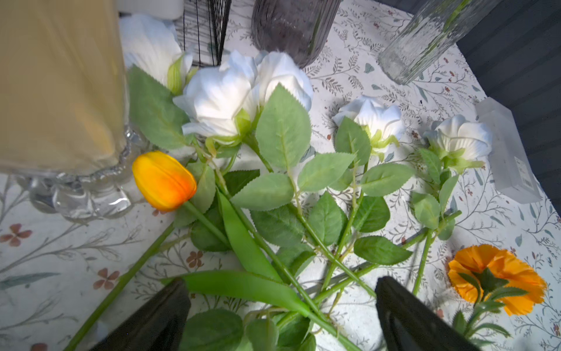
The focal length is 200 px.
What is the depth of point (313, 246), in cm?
20.0
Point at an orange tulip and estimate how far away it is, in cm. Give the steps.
Location: (164, 181)
Edge pixels: (145, 154), (182, 204)
Apparent span = √((182 − 145)² + (204 − 154)²) = 62 px
Real span ≈ 4.3 cm
Distance = focal length × real span ÷ apparent span = 200 × 4.3 ÷ 62 = 13.9 cm
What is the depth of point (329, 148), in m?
0.253
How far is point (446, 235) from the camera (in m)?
0.270
